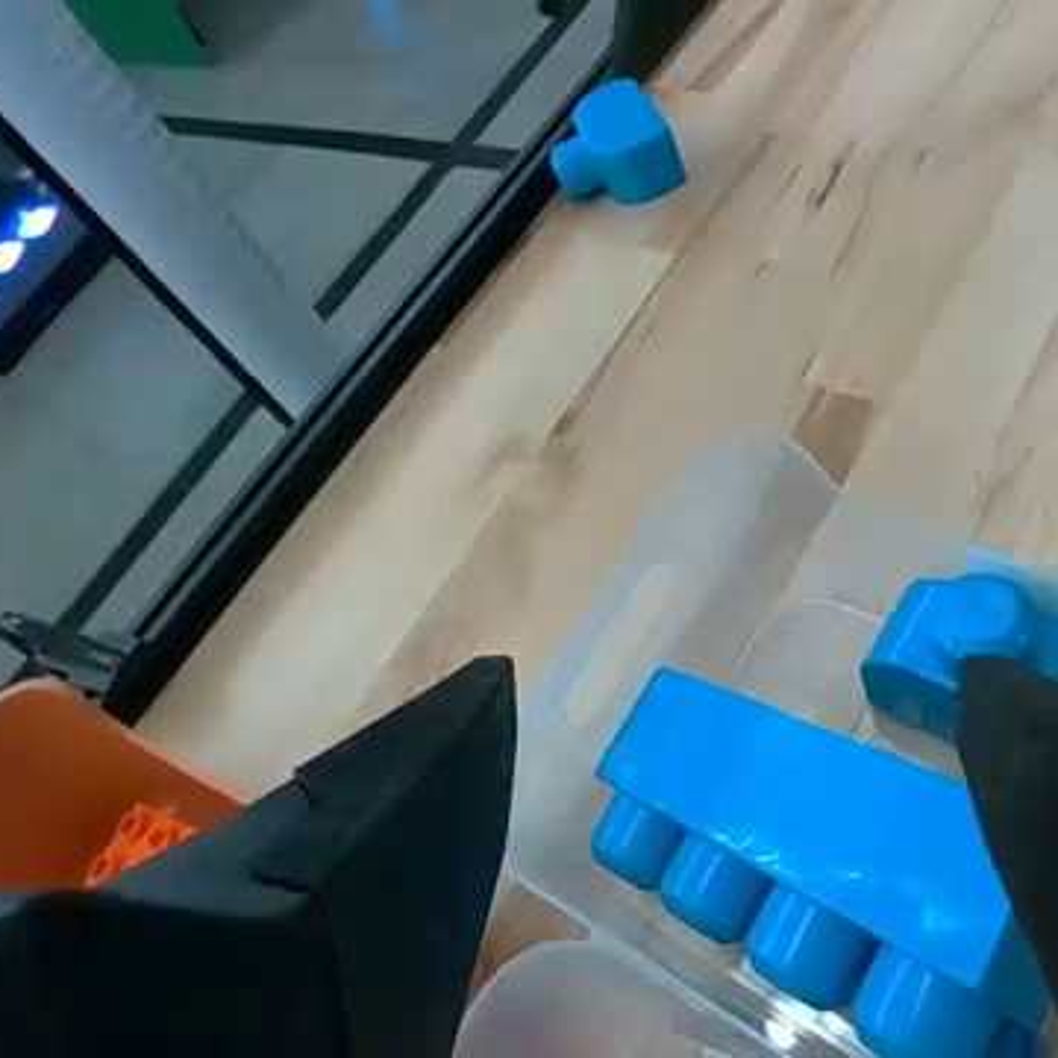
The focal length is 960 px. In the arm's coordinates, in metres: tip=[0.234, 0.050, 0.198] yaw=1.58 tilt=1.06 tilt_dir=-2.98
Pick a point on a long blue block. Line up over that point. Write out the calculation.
Long blue block: pixel (803, 841)
Going straight down, the gripper lands at: (849, 993)
Offset right in the image: about -0.007 m
Offset up in the image: about 0.032 m
Image right, in the arm's axes = (cos(yaw), sin(yaw)) = (cos(1.58), sin(1.58)) = (-0.009, 1.000)
Image up, in the arm's axes = (-sin(yaw), cos(yaw)) = (-1.000, -0.009)
Move = offset right * image right + offset up * image up = -0.007 * (-0.009, 1.000) + 0.032 * (-1.000, -0.009) = (-0.032, -0.007) m
New position = tip + move = (0.234, 0.050) + (-0.032, -0.007) = (0.202, 0.043) m
Length of the move = sqrt((-0.032)^2 + (-0.007)^2) = 0.033 m
Lined up already (within 0.02 m)? 0.033 >= 0.02, so no
